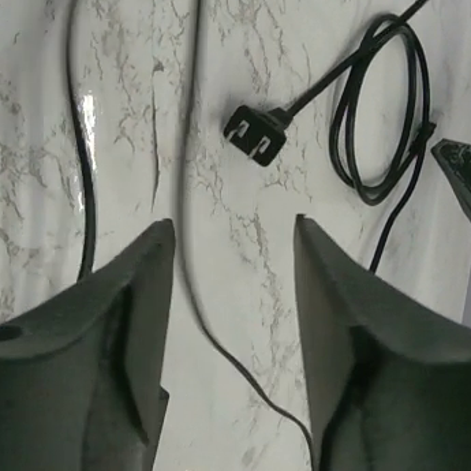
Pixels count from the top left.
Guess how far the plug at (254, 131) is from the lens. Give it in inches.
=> About 10.2 inches.
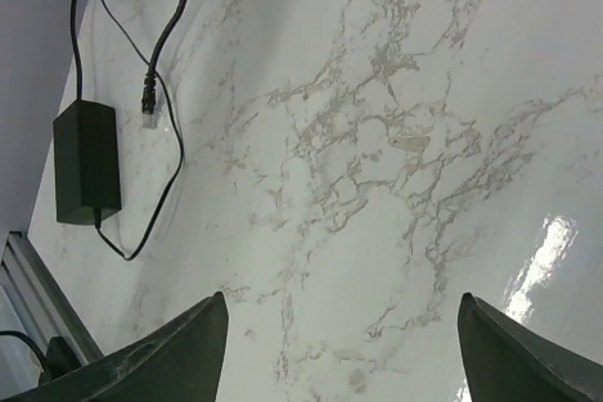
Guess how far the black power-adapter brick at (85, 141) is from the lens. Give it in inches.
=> About 18.0 inches.
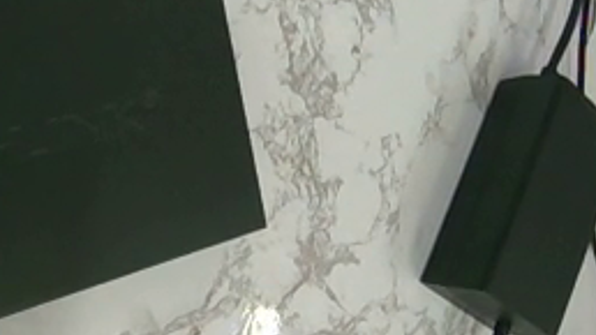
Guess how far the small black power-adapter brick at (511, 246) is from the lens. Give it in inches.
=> About 15.0 inches.
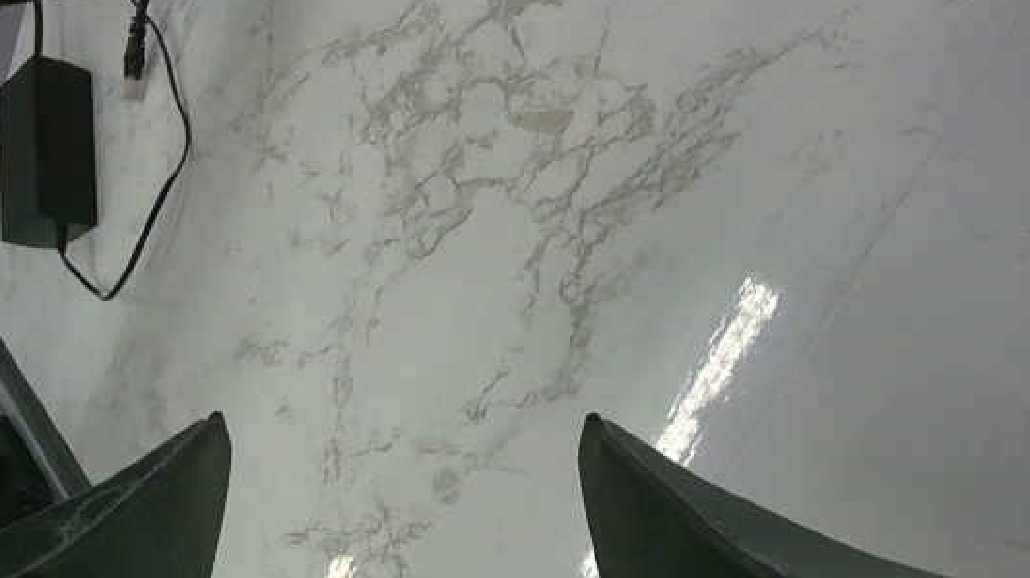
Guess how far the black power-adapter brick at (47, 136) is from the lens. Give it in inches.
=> About 17.9 inches.
